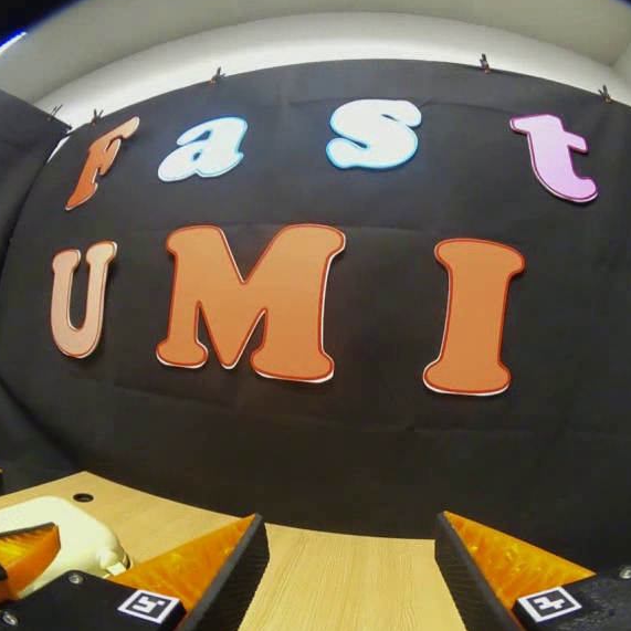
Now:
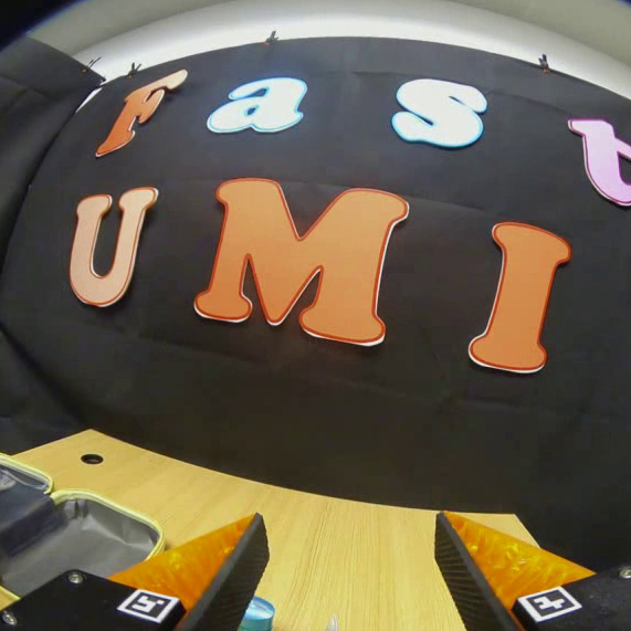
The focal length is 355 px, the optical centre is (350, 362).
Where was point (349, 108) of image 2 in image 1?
[286, 142]
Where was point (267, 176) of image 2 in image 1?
[211, 221]
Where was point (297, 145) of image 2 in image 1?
[238, 186]
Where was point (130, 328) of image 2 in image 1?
[106, 378]
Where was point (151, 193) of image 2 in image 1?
[111, 247]
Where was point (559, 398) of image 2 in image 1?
[532, 416]
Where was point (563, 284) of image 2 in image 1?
[519, 296]
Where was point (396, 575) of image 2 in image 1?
[365, 606]
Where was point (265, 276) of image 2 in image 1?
[216, 322]
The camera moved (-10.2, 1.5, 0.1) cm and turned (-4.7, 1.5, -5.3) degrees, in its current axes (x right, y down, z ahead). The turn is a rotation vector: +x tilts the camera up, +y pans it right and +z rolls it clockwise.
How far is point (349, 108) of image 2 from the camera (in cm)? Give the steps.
Same point in image 1: (286, 142)
Lens distortion: too large to triangulate
Depth by eye ≈ 57.1 cm
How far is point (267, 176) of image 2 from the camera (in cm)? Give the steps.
Same point in image 1: (211, 221)
Lens distortion: too large to triangulate
Depth by eye ≈ 59.6 cm
